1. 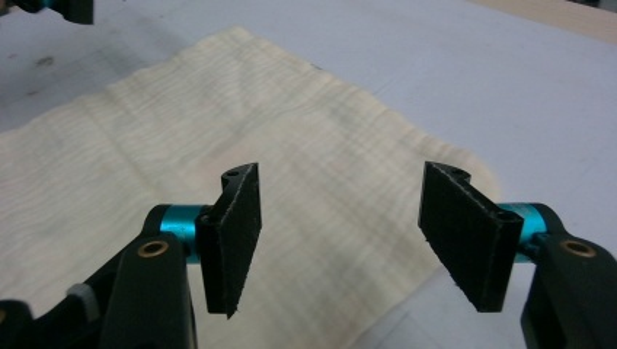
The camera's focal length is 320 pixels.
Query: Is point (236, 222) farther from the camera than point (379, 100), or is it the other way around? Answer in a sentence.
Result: Measured from the camera, the farther of point (236, 222) and point (379, 100) is point (379, 100).
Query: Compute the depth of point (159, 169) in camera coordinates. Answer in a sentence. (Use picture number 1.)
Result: The estimated depth of point (159, 169) from the camera is 21.4 centimetres.
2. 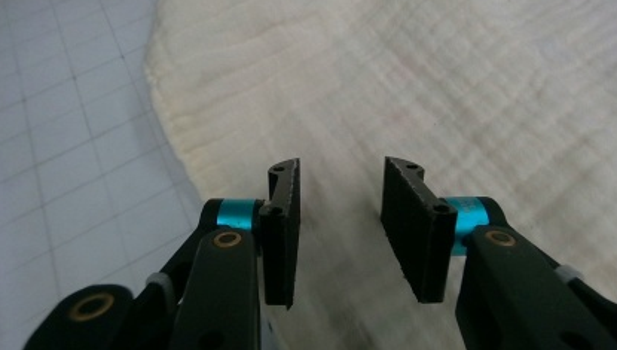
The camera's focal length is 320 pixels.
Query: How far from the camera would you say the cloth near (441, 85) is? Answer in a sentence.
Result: Along the camera's viewing axis, the cloth near (441, 85) is 12.9 centimetres out.
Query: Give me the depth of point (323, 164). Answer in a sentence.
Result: Point (323, 164) lies at roughly 11.9 centimetres from the camera.
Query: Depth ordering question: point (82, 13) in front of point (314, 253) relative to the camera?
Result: no
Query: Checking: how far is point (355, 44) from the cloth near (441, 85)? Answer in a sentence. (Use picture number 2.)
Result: The actual distance between point (355, 44) and the cloth near (441, 85) is close to 4.1 centimetres.
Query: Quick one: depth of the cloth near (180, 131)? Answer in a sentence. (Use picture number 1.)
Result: The estimated depth of the cloth near (180, 131) from the camera is 23.4 centimetres.
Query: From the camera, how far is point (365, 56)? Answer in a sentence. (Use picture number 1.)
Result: Point (365, 56) appears at a camera distance of 26.3 centimetres.
